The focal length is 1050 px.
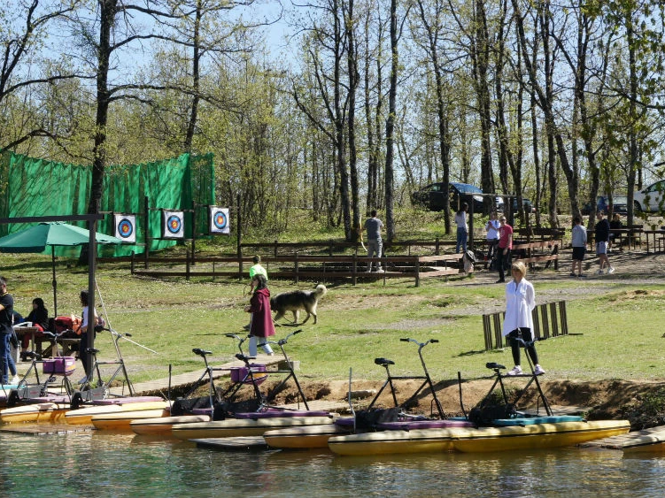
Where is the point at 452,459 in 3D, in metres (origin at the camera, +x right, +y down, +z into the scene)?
(1.43, 2.51, 12.50)

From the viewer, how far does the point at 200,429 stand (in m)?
14.0

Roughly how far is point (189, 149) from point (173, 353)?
931 inches

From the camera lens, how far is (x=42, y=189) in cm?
4043

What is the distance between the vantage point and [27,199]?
39800 millimetres

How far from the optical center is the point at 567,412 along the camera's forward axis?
13.6 meters

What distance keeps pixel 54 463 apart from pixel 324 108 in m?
45.2

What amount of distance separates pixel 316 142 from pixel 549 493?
180ft

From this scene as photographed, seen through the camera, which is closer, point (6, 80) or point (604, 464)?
point (604, 464)

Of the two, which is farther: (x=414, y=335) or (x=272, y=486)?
(x=414, y=335)

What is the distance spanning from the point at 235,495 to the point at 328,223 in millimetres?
44989

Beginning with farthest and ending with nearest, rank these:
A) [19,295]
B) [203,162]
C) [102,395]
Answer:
[203,162] → [19,295] → [102,395]

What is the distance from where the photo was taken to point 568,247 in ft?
133

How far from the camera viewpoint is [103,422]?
14.9 metres

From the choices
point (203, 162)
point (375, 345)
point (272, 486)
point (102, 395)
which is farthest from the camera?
point (203, 162)

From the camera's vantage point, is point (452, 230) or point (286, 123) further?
point (286, 123)

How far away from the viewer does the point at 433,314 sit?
23.9m

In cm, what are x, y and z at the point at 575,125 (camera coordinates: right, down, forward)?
(827, -423, 3585)

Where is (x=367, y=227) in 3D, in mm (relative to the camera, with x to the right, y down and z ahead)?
(1075, -662, 32645)

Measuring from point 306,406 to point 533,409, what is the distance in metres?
3.08

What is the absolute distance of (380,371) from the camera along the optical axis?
1664 cm

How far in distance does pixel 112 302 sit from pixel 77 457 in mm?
16723

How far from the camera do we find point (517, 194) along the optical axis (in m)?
43.2
